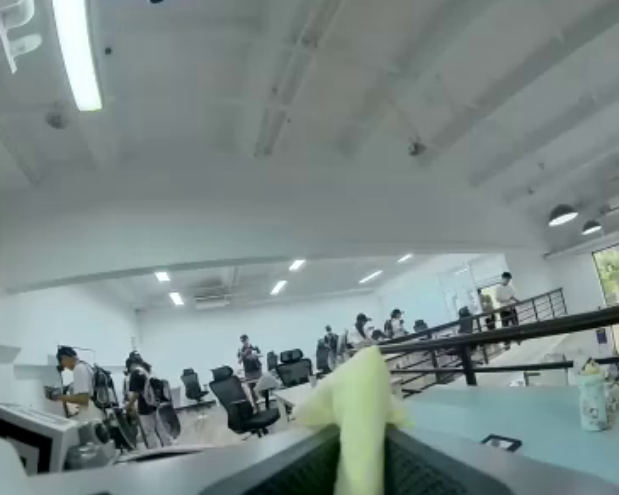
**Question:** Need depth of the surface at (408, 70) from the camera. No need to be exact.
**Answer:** 2.5m

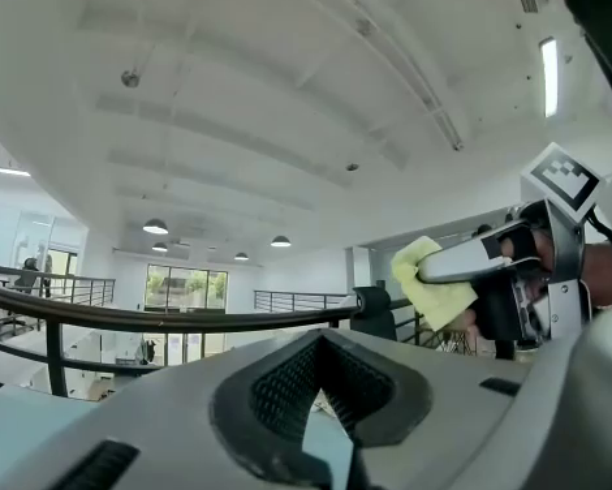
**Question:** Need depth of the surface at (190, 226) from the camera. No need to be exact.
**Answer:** 5.7m

